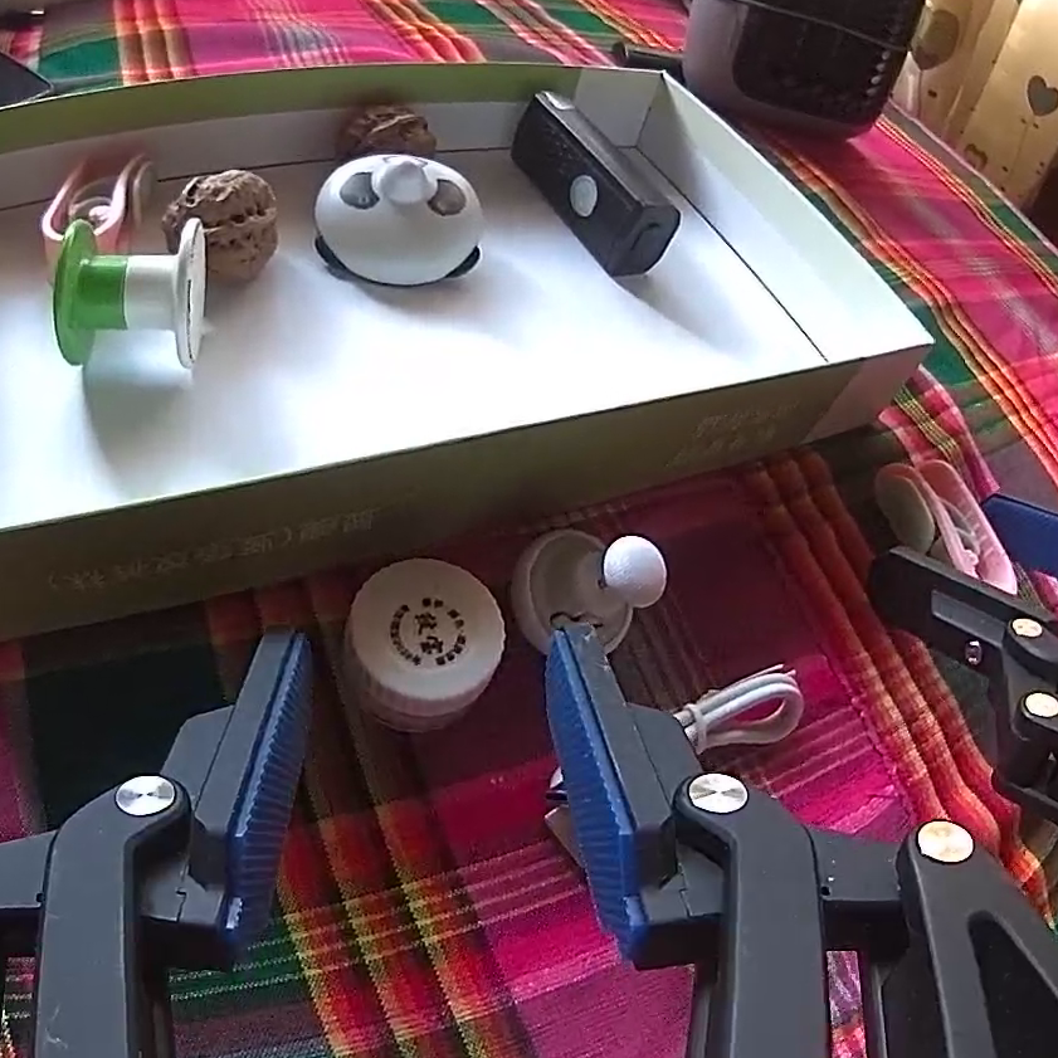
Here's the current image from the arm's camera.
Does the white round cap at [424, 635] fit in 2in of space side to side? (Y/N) Y
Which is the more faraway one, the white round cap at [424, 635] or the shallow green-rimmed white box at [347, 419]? The more distant is the shallow green-rimmed white box.
